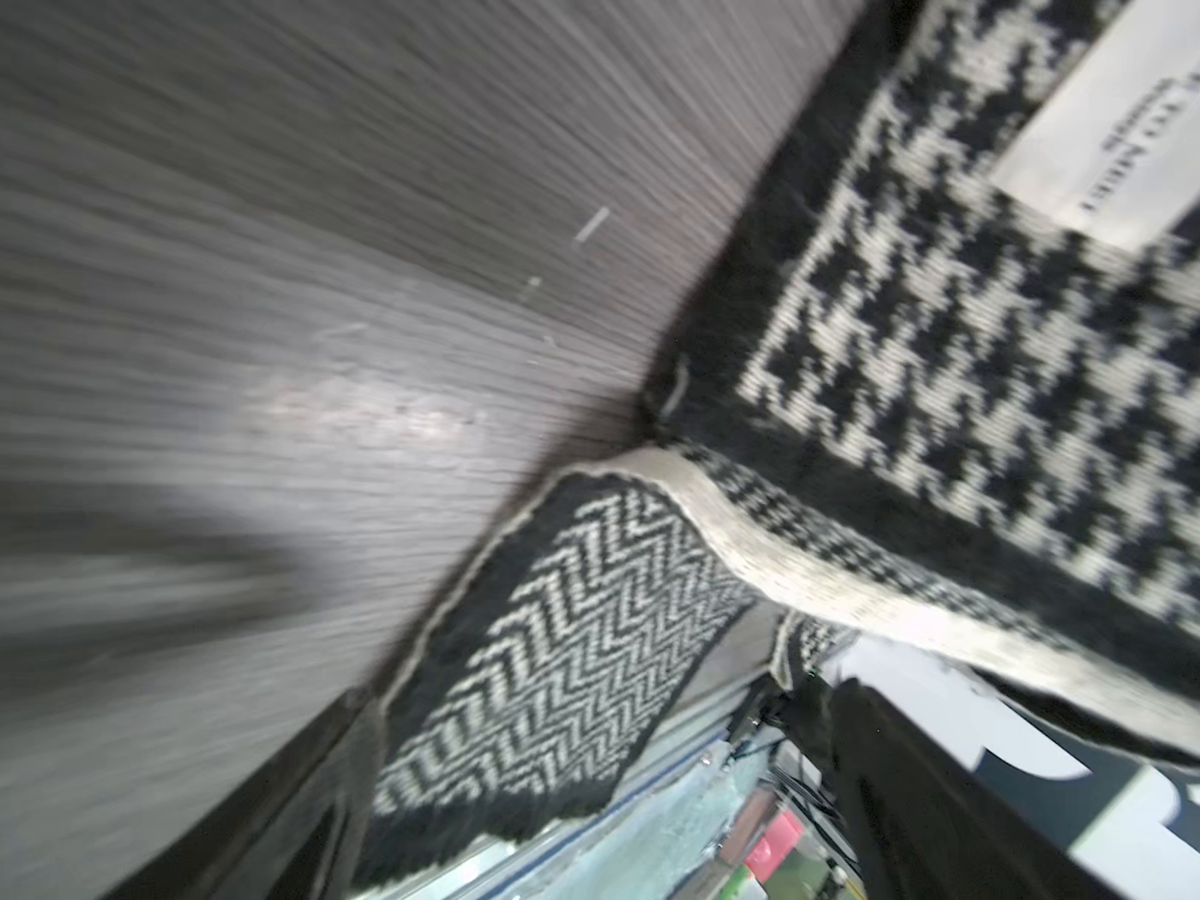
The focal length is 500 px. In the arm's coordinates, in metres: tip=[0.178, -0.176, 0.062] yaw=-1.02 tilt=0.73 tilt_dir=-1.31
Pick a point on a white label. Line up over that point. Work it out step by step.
White label: pixel (1153, 114)
Spot straight below the gripper: (464, 556)
Offset right in the picture ≈ 0.170 m
Offset up in the picture ≈ 0.081 m
Picture right, in the arm's axes = (cos(yaw), sin(yaw)) = (cos(-1.02), sin(-1.02)) = (0.523, -0.852)
Picture up, in the arm's axes = (-sin(yaw), cos(yaw)) = (0.852, 0.523)
Move = offset right * picture right + offset up * picture up = 0.170 * (0.523, -0.852) + 0.081 * (0.852, 0.523) = (0.158, -0.102) m
New position = tip + move = (0.178, -0.176) + (0.158, -0.102) = (0.336, -0.278) m
Length of the move = sqrt(0.158^2 + (-0.102)^2) = 0.188 m
Lined up before moving (within 0.02 m)? 0.188 >= 0.02, so no
